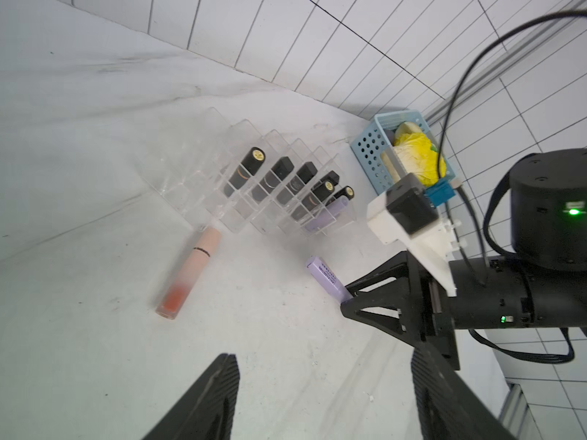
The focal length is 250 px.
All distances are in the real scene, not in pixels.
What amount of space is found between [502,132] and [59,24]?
85.8 centimetres

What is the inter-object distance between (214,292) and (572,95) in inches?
31.99

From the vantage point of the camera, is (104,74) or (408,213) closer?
(408,213)

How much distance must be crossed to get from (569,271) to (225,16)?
1.530 ft

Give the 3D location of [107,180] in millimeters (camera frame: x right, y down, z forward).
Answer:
(-179, -36, 254)

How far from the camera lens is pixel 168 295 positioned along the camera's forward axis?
237 mm

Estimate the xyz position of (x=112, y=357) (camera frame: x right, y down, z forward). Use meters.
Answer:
(-0.144, 0.103, 0.209)

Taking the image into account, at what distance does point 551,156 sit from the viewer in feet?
0.518

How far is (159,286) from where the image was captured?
24.5 centimetres

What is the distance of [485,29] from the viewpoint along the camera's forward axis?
0.498m

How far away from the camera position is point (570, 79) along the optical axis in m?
0.506

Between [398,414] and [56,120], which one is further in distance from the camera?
[398,414]

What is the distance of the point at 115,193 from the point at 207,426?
246 millimetres

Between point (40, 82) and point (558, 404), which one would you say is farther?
point (558, 404)

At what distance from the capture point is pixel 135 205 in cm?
26.0

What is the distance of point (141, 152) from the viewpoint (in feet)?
0.928

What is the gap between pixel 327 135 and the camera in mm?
512

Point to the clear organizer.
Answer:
(189, 172)
